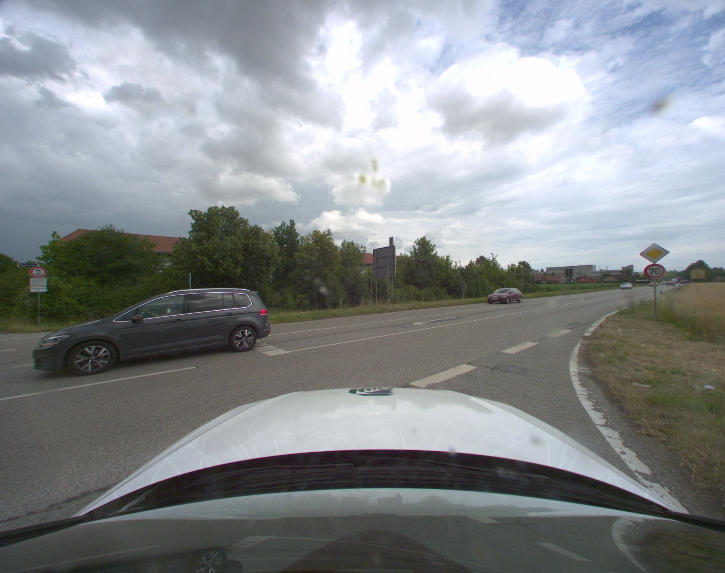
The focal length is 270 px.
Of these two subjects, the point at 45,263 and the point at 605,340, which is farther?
the point at 45,263

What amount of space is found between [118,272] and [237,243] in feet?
39.2

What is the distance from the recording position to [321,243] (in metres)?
26.2

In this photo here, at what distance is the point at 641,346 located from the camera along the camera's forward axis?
634 centimetres

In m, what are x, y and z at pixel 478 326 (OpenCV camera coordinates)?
(4.31, 1.60, 10.53)

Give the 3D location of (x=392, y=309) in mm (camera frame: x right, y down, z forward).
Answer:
(1777, 1748, 19249)

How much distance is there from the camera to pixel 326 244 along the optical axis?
84.4 feet

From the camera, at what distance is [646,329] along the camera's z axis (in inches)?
341

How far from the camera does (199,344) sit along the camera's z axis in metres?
6.41

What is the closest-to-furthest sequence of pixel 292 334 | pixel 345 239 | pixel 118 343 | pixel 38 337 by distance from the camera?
pixel 118 343 → pixel 292 334 → pixel 38 337 → pixel 345 239

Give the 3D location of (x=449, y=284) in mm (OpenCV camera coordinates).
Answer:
(11326, -56, 37516)

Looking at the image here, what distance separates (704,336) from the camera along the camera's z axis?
8.01 m

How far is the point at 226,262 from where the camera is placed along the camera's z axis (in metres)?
18.6

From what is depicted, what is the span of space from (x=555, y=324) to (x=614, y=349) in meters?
4.66

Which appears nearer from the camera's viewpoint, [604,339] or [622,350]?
[622,350]

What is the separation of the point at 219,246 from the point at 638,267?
74.8 feet

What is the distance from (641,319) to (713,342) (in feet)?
13.0

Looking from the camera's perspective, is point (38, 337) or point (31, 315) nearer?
point (38, 337)

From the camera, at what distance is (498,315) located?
14.3 m

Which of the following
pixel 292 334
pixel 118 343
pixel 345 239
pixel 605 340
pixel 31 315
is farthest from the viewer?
pixel 345 239

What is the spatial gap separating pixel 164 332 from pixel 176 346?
41 centimetres

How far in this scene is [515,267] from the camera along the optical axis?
53.4m

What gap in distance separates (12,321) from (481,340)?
2225 cm
